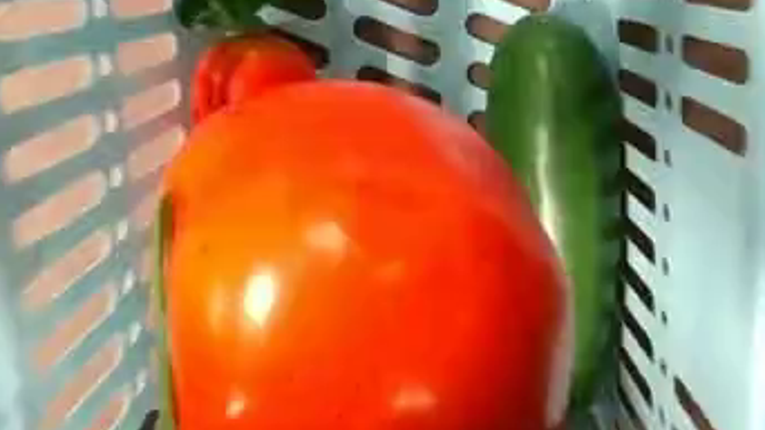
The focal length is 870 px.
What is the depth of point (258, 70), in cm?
28.5
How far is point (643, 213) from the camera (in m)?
0.279
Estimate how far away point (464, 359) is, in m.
0.122
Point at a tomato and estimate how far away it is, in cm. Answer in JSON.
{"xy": [370, 321], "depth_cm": 11.8}
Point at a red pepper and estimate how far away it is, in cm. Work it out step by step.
Pixel: (240, 66)
Edge pixels: (190, 89), (296, 47)
Apparent size = √((296 - 190)² + (89 - 47)²) = 114 px
Real size ≈ 3.8 cm
Distance = focal length × real size / apparent size = 870 × 3.8 / 114 = 29.0 cm
